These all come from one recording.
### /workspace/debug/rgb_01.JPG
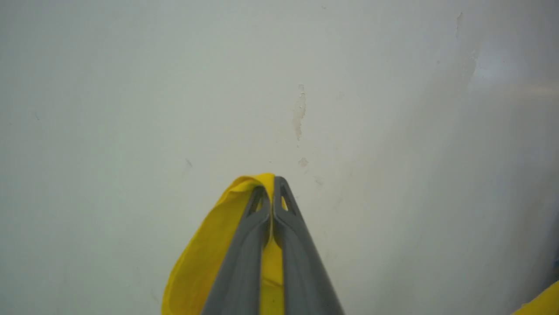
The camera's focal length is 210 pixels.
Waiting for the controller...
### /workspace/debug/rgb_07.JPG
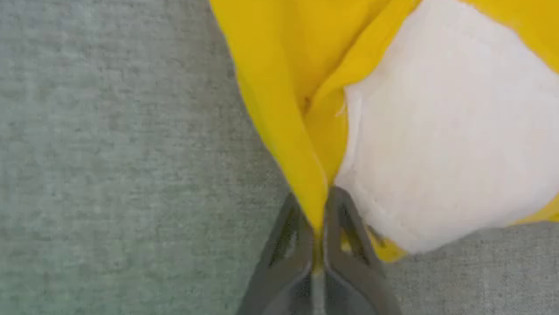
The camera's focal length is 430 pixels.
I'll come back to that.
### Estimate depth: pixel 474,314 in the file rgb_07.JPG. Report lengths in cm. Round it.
12cm

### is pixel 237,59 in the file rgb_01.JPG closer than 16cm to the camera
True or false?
false

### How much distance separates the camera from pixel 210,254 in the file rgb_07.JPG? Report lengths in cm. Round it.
10cm

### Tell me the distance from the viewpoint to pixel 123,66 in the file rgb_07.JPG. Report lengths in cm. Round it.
9cm

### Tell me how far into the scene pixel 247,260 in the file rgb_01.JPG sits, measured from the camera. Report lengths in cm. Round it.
6cm

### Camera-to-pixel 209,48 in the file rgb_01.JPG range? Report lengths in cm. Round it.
30cm

